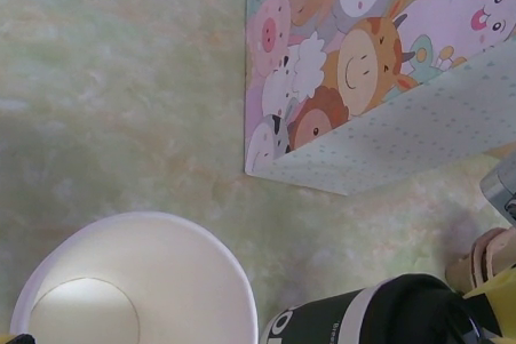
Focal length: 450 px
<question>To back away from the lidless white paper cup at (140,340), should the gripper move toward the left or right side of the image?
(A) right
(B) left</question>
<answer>(A) right</answer>
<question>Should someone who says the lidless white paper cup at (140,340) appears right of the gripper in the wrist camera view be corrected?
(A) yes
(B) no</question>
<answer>(A) yes</answer>
